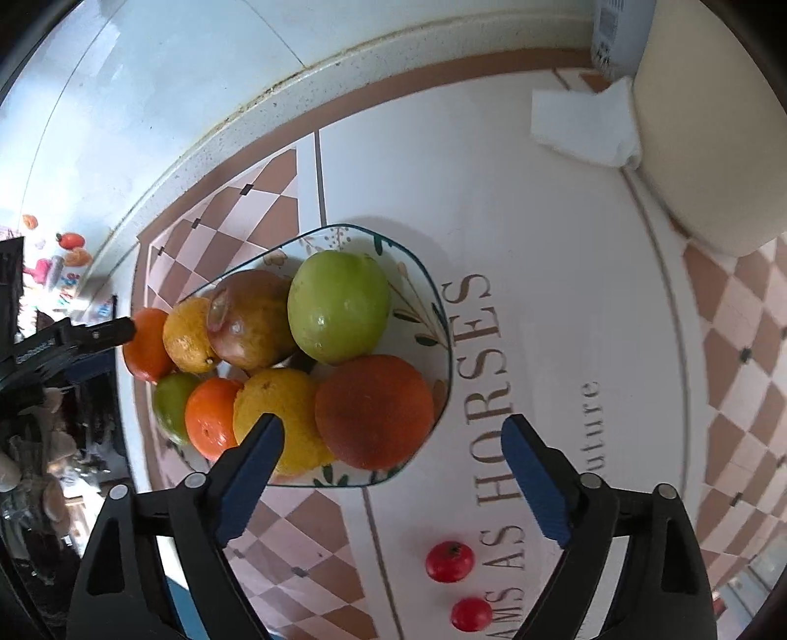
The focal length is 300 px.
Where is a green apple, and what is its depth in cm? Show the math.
Position in the image: (340, 296)
Edge pixels: (330, 364), (345, 253)
Apparent span = √((345 - 330)² + (364 - 253)²) = 112 px
Real span ≈ 5.5 cm
Distance = focal length × real span / apparent span = 300 × 5.5 / 112 = 14.7 cm
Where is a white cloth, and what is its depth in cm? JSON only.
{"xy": [591, 127], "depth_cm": 14.4}
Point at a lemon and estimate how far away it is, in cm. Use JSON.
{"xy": [187, 343], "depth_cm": 17.9}
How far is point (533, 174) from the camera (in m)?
0.167
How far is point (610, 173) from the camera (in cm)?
14.8
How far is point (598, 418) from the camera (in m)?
0.145
